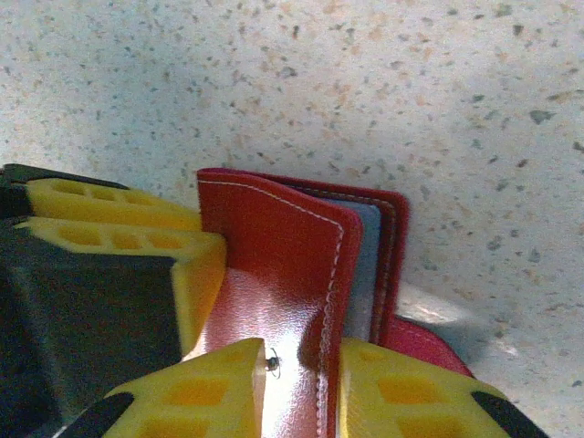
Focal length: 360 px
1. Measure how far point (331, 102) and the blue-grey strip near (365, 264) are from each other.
about 2 inches
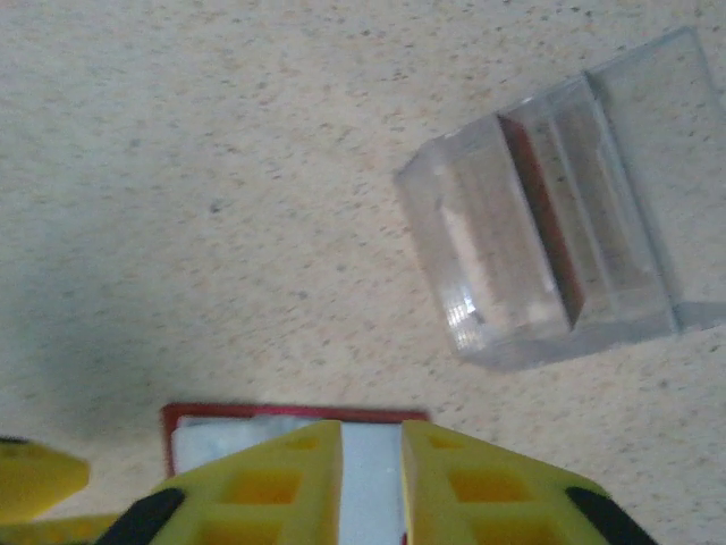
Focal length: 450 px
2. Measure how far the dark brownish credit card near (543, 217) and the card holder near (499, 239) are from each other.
about 1 inch
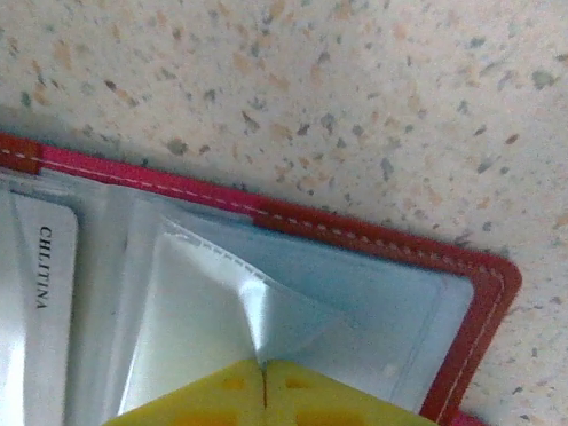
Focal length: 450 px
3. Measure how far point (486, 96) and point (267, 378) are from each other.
about 3 inches
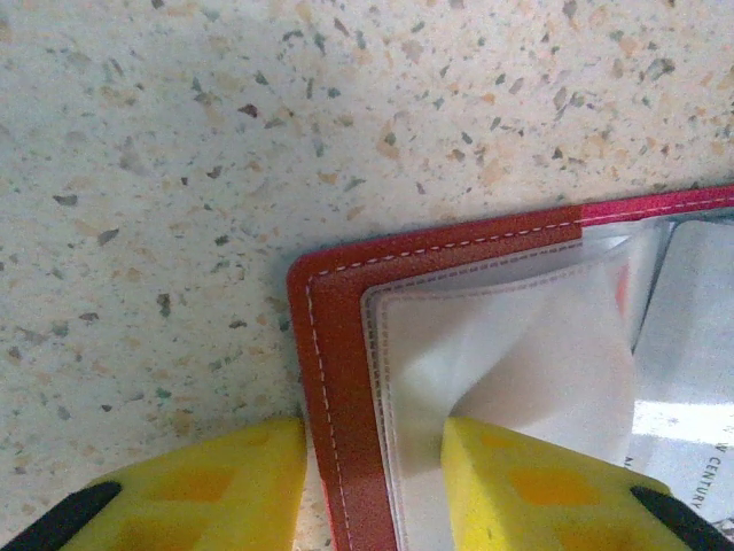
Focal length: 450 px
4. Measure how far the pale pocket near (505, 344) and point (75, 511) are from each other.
about 3 inches
